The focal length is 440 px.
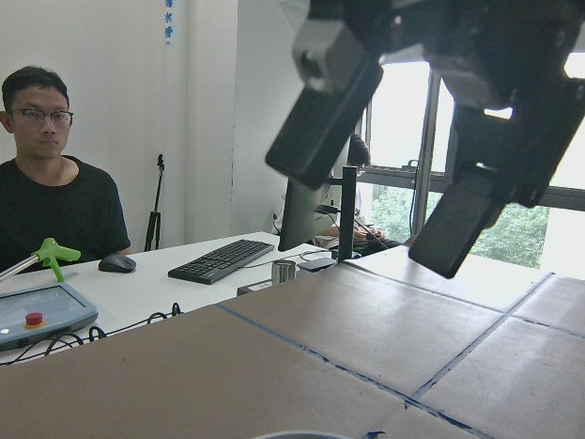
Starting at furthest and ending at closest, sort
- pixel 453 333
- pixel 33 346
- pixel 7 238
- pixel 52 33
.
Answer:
pixel 52 33, pixel 7 238, pixel 33 346, pixel 453 333

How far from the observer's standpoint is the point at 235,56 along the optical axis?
7.629ft

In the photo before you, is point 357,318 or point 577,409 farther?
point 357,318

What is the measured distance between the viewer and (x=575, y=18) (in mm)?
194

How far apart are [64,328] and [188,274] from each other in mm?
396

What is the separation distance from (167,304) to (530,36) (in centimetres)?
97.6

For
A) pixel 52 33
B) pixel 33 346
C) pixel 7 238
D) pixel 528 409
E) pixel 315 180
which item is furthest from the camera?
pixel 52 33

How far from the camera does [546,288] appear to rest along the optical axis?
1.016 m

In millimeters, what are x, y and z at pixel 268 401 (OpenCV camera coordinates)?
(-29, 219, 524)

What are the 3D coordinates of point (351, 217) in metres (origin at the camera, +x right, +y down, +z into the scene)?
(0.169, -0.005, 1.245)

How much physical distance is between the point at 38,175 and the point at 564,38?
1.453 metres

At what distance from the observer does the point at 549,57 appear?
0.655ft

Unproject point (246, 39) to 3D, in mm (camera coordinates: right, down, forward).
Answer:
(-248, -969, 2364)

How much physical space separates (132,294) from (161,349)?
498 mm

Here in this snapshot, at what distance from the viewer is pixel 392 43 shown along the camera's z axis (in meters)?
0.194

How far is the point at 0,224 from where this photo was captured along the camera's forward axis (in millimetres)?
1267

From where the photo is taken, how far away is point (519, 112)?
222mm

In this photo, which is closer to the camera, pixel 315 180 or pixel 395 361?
pixel 315 180

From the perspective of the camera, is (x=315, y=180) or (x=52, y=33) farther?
(x=52, y=33)

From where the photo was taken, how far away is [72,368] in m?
0.569

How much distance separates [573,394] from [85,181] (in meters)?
1.395

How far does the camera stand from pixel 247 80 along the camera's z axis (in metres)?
2.419

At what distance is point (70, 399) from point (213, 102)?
2.143 meters
